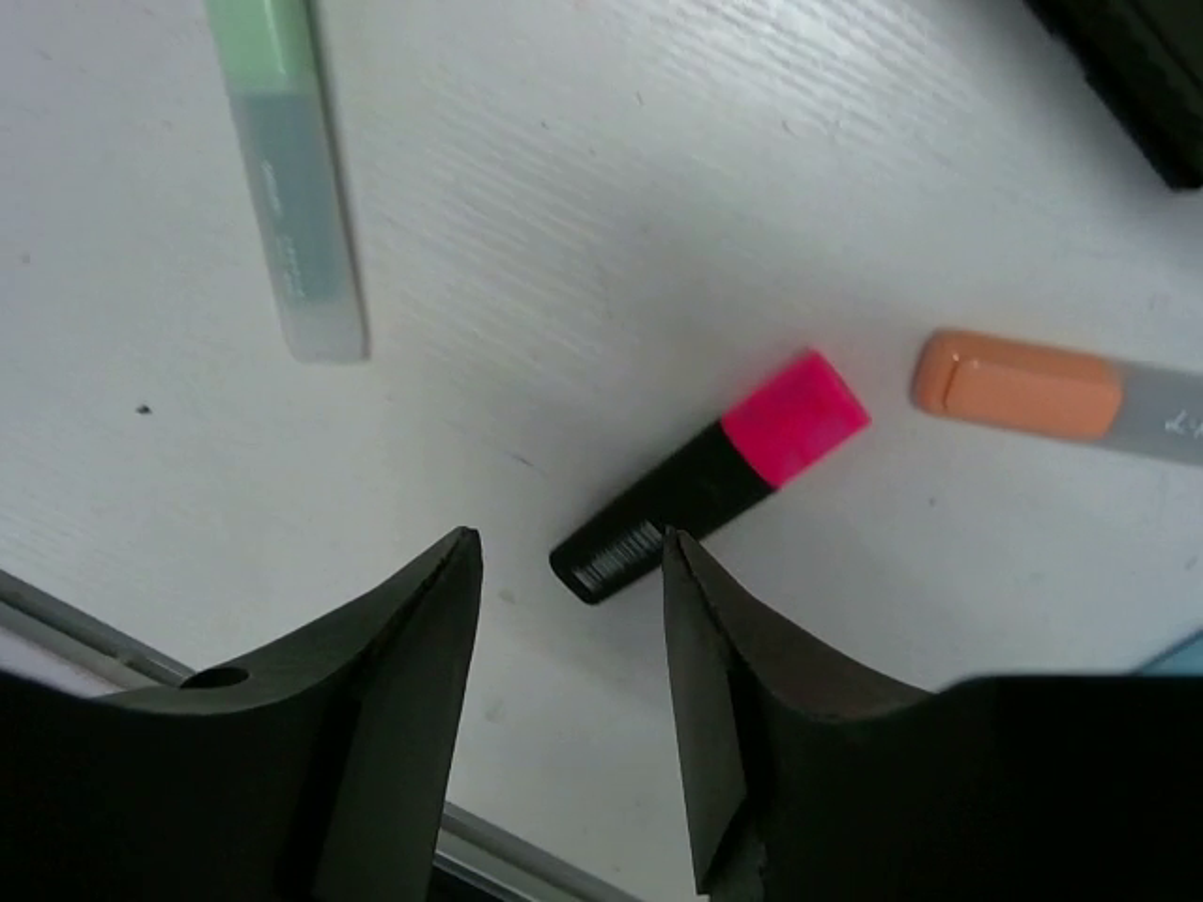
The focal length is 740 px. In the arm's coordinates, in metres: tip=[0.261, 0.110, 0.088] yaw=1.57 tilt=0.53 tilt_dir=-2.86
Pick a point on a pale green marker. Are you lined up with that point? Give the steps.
Pale green marker: pixel (265, 36)
Spot straight below the gripper: (624, 419)
Offset right in the image ≈ -0.089 m
Offset up in the image ≈ 0.100 m
Image right, in the arm's axes = (cos(yaw), sin(yaw)) = (cos(1.57), sin(1.57)) = (0.001, 1.000)
Image up, in the arm's axes = (-sin(yaw), cos(yaw)) = (-1.000, 0.001)
Move = offset right · image right + offset up · image up = -0.089 · (0.001, 1.000) + 0.100 · (-1.000, 0.001) = (-0.100, -0.089) m
New position = tip + move = (0.261, 0.110) + (-0.100, -0.089) = (0.161, 0.021) m
Length of the move = √((-0.100)² + (-0.089)²) = 0.134 m
Lined up (within 0.02 m)? 0.134 ≥ 0.02, so no
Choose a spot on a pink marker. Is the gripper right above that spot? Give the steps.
Pink marker: pixel (803, 412)
Spot straight below the gripper: (624, 419)
Offset right in the image ≈ 0.051 m
Offset up in the image ≈ 0.009 m
Image right, in the arm's axes = (cos(yaw), sin(yaw)) = (cos(1.57), sin(1.57)) = (0.001, 1.000)
Image up, in the arm's axes = (-sin(yaw), cos(yaw)) = (-1.000, 0.001)
Move = offset right · image right + offset up · image up = 0.051 · (0.001, 1.000) + 0.009 · (-1.000, 0.001) = (-0.009, 0.051) m
New position = tip + move = (0.261, 0.110) + (-0.009, 0.051) = (0.252, 0.161) m
Length of the move = √((-0.009)² + 0.051²) = 0.052 m
Lined up (within 0.02 m)? 0.052 ≥ 0.02, so no
